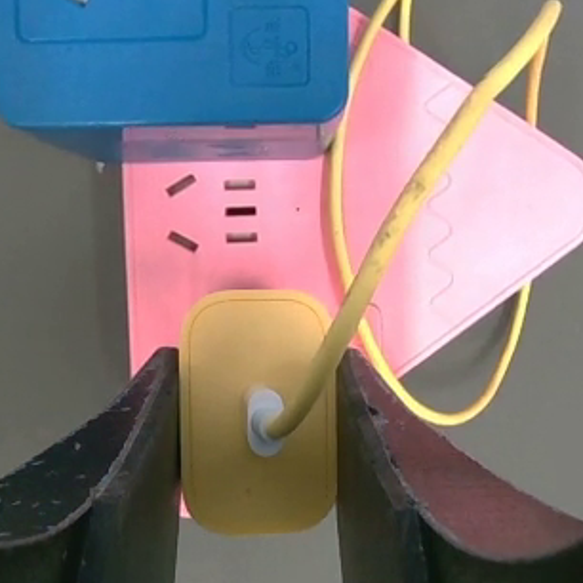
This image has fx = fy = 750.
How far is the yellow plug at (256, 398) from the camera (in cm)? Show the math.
True size ≈ 4.3 cm
Edges: (255, 292), (259, 532)
Apparent size = √((259 − 255)² + (532 − 292)²) = 240 px
Depth = focal length × true size / apparent size = 750 × 4.3 / 240 = 13.4 cm
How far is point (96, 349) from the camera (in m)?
0.208
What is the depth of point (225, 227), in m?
0.180
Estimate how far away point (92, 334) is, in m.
0.208
